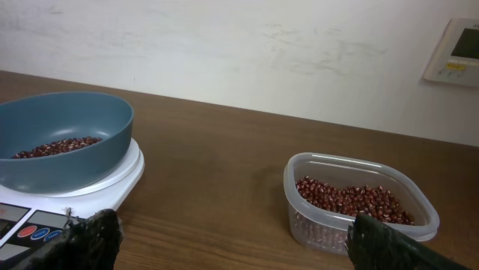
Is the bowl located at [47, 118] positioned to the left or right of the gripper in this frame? left
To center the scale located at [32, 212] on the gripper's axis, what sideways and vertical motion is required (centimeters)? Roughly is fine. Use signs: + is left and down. 22, 12
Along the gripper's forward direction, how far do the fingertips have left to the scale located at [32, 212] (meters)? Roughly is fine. 0.13
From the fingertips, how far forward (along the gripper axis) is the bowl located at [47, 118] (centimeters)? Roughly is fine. 25
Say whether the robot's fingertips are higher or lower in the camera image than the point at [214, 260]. higher
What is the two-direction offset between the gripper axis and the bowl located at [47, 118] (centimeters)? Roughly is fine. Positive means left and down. 27, 5
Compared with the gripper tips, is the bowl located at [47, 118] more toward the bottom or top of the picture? top
